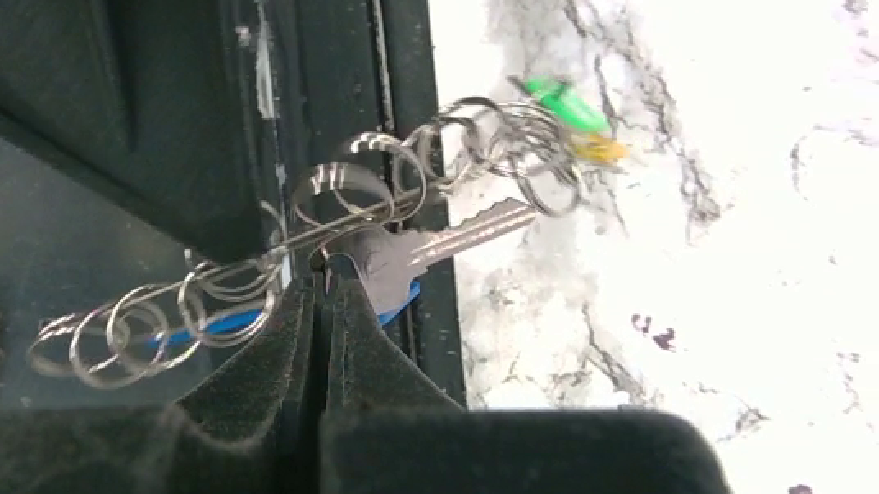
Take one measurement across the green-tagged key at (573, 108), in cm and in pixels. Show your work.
Physical size ≈ 3.6 cm
Edge pixels: (538, 79), (599, 131)
Size in the image = √((599 − 538)² + (131 − 79)²) = 80 px
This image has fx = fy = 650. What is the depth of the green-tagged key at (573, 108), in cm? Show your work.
Depth = focal length × physical size ÷ size in the image = 650 × 3.6 ÷ 80 = 29.2 cm
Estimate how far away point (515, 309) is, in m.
0.308
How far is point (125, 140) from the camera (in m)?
0.119
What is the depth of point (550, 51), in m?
0.294
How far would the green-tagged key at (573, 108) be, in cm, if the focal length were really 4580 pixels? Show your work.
Depth = focal length × physical size ÷ size in the image = 4580 × 3.6 ÷ 80 = 206.1 cm
